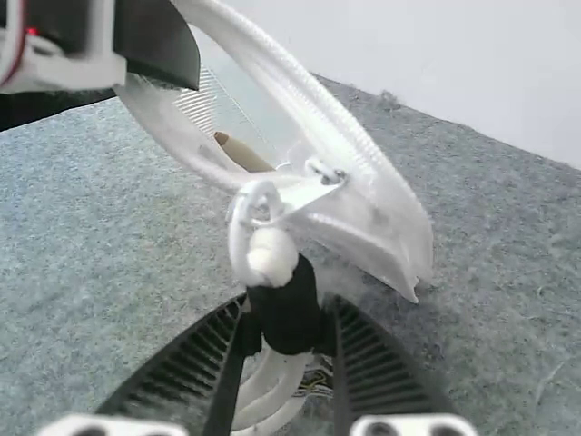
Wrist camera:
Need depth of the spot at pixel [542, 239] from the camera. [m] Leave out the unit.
0.316
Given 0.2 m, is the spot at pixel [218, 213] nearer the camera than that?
no
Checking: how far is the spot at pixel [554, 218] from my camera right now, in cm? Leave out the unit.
33.5
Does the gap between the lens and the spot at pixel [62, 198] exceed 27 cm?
yes
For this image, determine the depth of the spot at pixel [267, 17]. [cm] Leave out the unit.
62.1
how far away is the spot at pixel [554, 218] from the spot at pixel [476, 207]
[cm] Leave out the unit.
6.0
